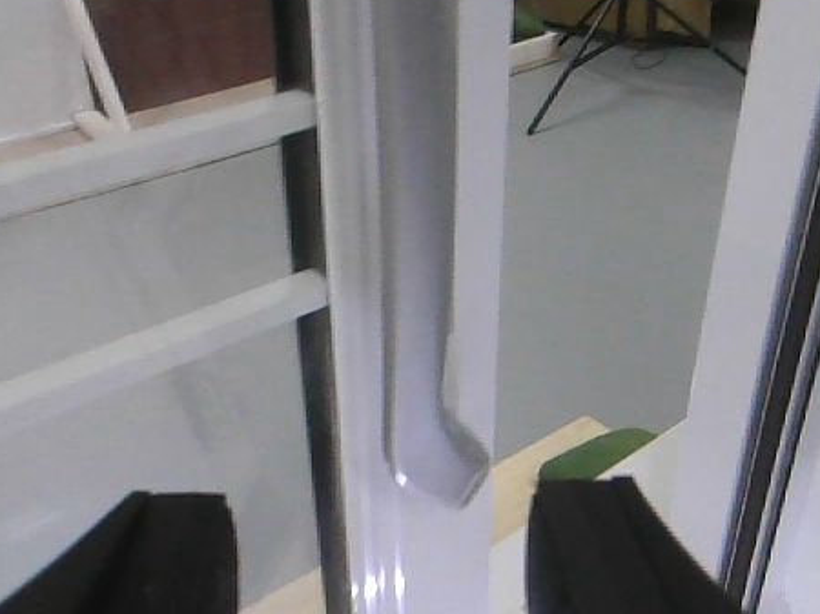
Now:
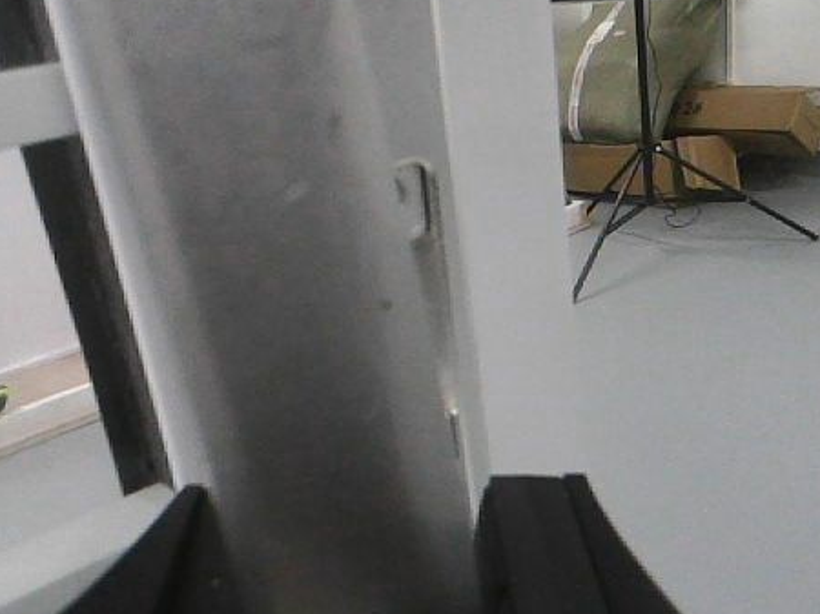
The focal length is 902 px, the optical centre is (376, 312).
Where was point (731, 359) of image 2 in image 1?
[670, 195]
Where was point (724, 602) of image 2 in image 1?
[629, 392]
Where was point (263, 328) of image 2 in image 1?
out of view
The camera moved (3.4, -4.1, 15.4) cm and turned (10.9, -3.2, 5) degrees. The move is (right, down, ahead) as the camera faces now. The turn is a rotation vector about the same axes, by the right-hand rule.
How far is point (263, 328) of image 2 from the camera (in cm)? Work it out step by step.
Match in image 1: out of view, so can't triangulate
Depth: about 9.4 cm
